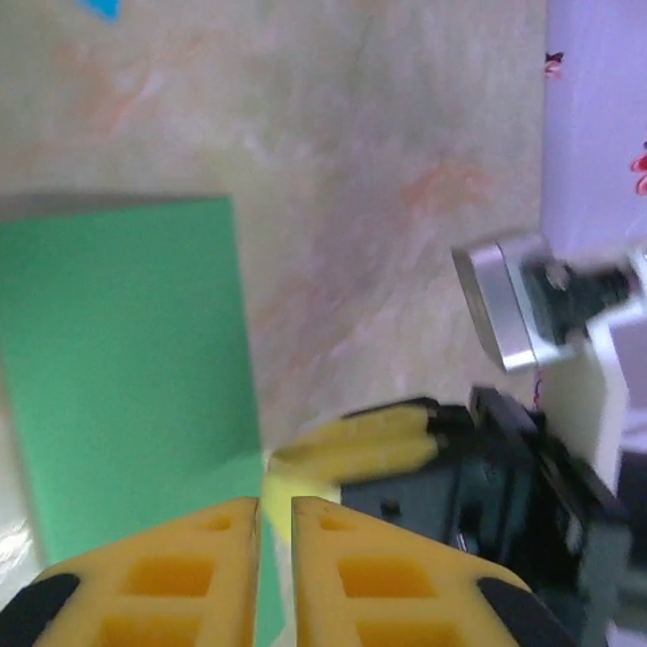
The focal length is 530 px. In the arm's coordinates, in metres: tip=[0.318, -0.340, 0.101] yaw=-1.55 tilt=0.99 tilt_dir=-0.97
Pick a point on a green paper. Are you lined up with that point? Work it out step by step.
Green paper: pixel (109, 364)
Spot straight below the gripper: (38, 421)
Error right in the picture: about 0.022 m
Error up in the picture: about 0.014 m
Picture right, in the arm's axes = (cos(yaw), sin(yaw)) = (cos(-1.55), sin(-1.55)) = (0.021, -1.000)
Picture up, in the arm's axes = (-sin(yaw), cos(yaw)) = (1.000, 0.021)
Move = error right * picture right + error up * picture up = 0.022 * (0.021, -1.000) + 0.014 * (1.000, 0.021) = (0.014, -0.022) m
Goal = tip + move = (0.318, -0.340) + (0.014, -0.022) = (0.332, -0.362) m
Length of the move = sqrt(0.014^2 + (-0.022)^2) = 0.026 m
Lined up (within 0.02 m)? 0.026 >= 0.02, so no
